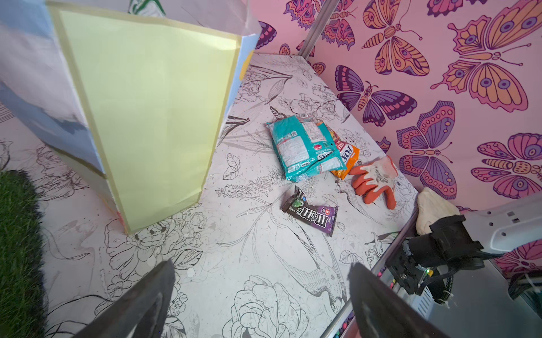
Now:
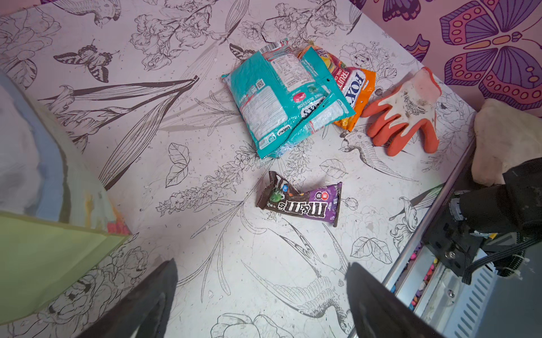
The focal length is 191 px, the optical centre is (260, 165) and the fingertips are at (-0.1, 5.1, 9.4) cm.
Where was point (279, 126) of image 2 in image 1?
[303, 160]
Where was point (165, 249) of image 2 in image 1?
[218, 219]
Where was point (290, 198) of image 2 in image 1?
[307, 206]
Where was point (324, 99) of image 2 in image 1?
[332, 152]
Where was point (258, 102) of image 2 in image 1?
[291, 143]
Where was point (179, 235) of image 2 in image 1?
[228, 213]
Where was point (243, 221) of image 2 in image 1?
[271, 216]
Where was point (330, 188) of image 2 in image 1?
[330, 208]
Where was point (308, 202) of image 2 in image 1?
[317, 212]
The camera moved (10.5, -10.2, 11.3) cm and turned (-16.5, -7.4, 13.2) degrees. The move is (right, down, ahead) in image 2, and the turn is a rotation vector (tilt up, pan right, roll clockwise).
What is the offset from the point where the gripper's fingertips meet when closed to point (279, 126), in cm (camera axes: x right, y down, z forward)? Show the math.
Same point in image 1: (303, 160)
Lens distortion: small
With the camera's turn undone = (303, 160) rotated by (16.5, 7.4, -13.2) degrees = (324, 88)
Disparity in x = 324 − 279 = 45 px
Pixels from centre = 324 − 260 = 64 px
Depth = (focal length × move right − pixels from centre × move ahead) / disparity = (191 × 10.5 − 64 × 11.3) / 45 = (2005.5 − 723.2) / 45 = 1282.3 / 45 = 28.5 cm
Right of the camera ≈ 2.9 cm
Down from the camera ≈ -5.5 cm
From the fingertips = (right, down, depth) − fingertips = (2.9, -5.5, 28.5) − (-0.1, 5.1, 9.4) = (3.0, -10.6, 19.1) cm
Between the fingers? no
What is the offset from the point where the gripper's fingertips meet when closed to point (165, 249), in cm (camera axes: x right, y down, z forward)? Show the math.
Same point in image 1: (218, 219)
Lens distortion: small
With the camera's turn undone = (218, 219) rotated by (16.5, 7.4, -13.2) degrees = (251, 167)
Disparity in x = 251 − 165 = 86 px
Pixels from centre = 251 − 260 = -9 px
Depth = (focal length × move right − pixels from centre × move ahead) / disparity = (191 × 10.5 − (-9) × 11.3) / 86 = (2005.5 − (-101.7)) / 86 = 2107.2 / 86 = 24.5 cm
Right of the camera ≈ -12.2 cm
Down from the camera ≈ 10.2 cm
From the fingertips = (right, down, depth) − fingertips = (-12.2, 10.2, 24.5) − (-0.1, 5.1, 9.4) = (-12.1, 5.1, 15.1) cm
Between the fingers? no
